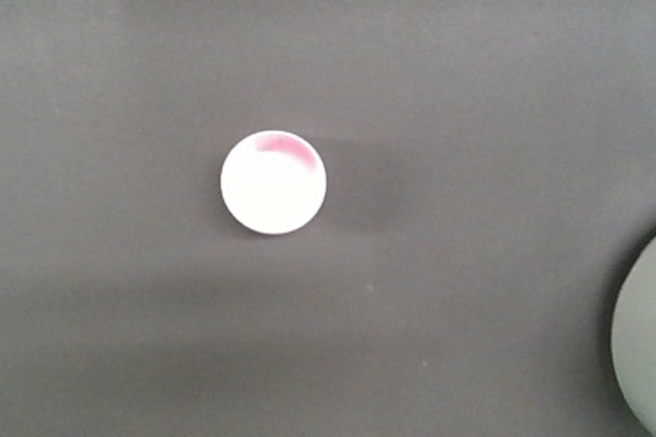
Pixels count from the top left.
Input: Judging by the image, how wide do you think the cup is?
(A) 18.0 centimetres
(B) 8.9 centimetres
Output: B
Input: I'd like the distance from the camera to the cup.
(A) 26.0 centimetres
(B) 55.6 centimetres
Output: B
